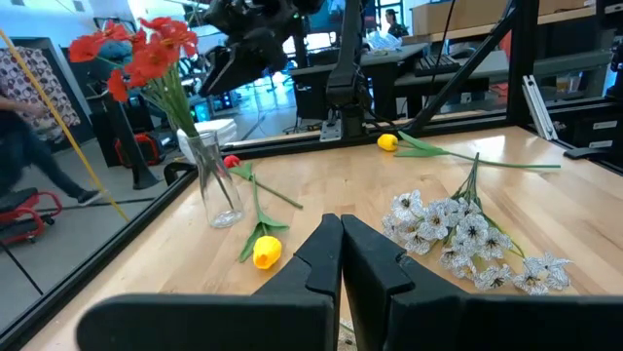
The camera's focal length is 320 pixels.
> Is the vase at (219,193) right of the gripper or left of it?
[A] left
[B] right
[A]
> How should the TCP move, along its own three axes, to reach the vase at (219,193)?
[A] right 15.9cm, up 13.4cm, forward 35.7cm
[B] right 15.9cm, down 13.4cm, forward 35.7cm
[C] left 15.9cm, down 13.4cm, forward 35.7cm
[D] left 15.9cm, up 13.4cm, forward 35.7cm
[C]
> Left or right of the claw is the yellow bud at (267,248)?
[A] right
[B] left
[B]
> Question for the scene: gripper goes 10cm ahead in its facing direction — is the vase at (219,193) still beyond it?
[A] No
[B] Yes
[B]
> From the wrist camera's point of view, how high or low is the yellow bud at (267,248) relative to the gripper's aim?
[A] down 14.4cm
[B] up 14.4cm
[A]
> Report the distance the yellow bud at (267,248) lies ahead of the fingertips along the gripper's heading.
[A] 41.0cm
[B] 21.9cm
[B]
